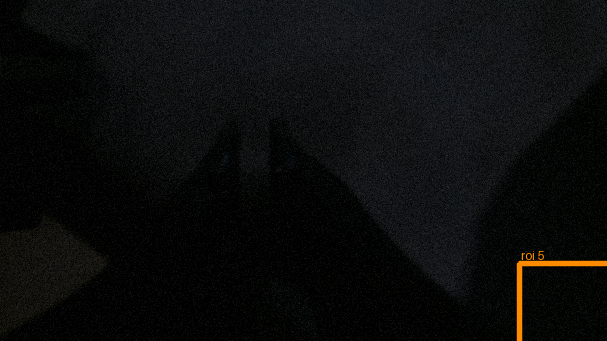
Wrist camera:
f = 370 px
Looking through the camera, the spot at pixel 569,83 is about 14cm away.
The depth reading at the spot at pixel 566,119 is 14cm.
